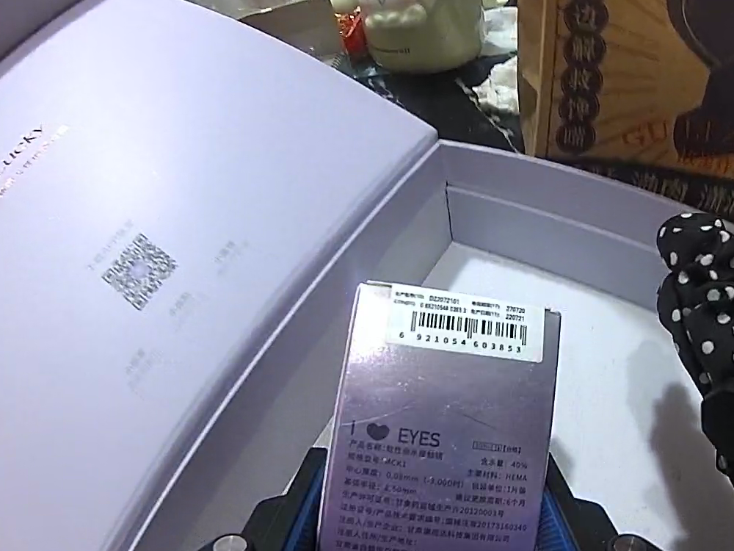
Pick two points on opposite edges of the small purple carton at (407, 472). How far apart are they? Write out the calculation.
Actual size ≈ 4.9 cm
Edges: (328, 461), (542, 492)
Size in pixels = √((542 - 328)² + (492 - 461)²) = 216 px
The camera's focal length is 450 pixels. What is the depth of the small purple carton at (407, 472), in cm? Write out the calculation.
Distance from the camera = focal length × actual size / size in pixels = 450 × 4.9 / 216 = 10.2 cm
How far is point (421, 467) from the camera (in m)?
0.096
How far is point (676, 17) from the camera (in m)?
0.101
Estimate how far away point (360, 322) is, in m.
0.103
